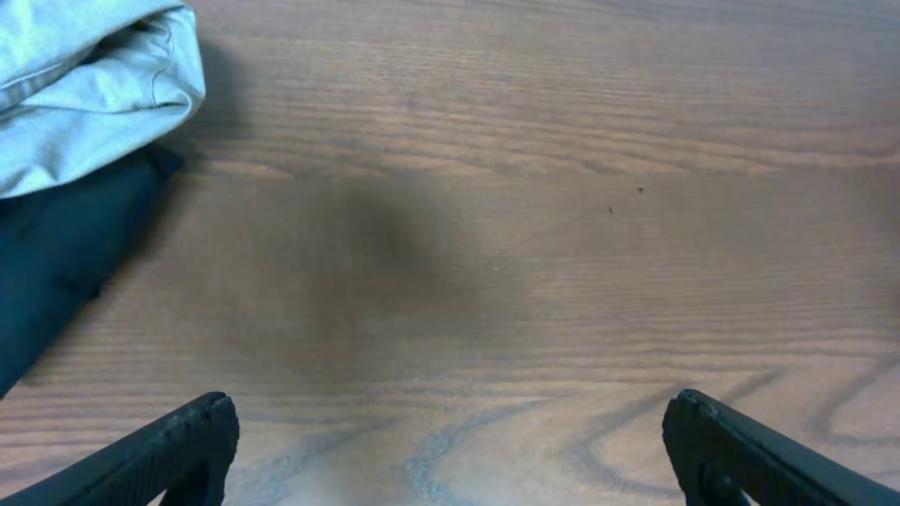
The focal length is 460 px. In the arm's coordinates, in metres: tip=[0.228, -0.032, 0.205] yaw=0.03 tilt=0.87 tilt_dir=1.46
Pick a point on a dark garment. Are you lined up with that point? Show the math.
Dark garment: at (73, 224)
Spot straight below the gripper: (393, 438)
Error right in the image: about -0.178 m
Error up in the image: about 0.100 m
Image right, in the arm's axes = (cos(yaw), sin(yaw)) = (cos(0.03), sin(0.03)) = (1.000, 0.030)
Image up, in the arm's axes = (-sin(yaw), cos(yaw)) = (-0.030, 1.000)
Move = error right * image right + error up * image up = -0.178 * (1.000, 0.030) + 0.100 * (-0.030, 1.000) = (-0.181, 0.095) m
New position = tip + move = (0.228, -0.032) + (-0.181, 0.095) = (0.047, 0.063) m
Length of the move = sqrt((-0.181)^2 + 0.095^2) = 0.204 m
Lined up (within 0.02 m)? 0.204 >= 0.02, so no
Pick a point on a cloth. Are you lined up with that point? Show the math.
Cloth: at (101, 68)
Spot straight below the gripper: (393, 438)
Error right in the image: about -0.166 m
Error up in the image: about 0.172 m
Image right, in the arm's axes = (cos(yaw), sin(yaw)) = (cos(0.03), sin(0.03)) = (1.000, 0.030)
Image up, in the arm's axes = (-sin(yaw), cos(yaw)) = (-0.030, 1.000)
Move = error right * image right + error up * image up = -0.166 * (1.000, 0.030) + 0.172 * (-0.030, 1.000) = (-0.171, 0.167) m
New position = tip + move = (0.228, -0.032) + (-0.171, 0.167) = (0.057, 0.135) m
Length of the move = sqrt((-0.171)^2 + 0.167^2) = 0.239 m
Lined up (within 0.02 m)? 0.239 >= 0.02, so no
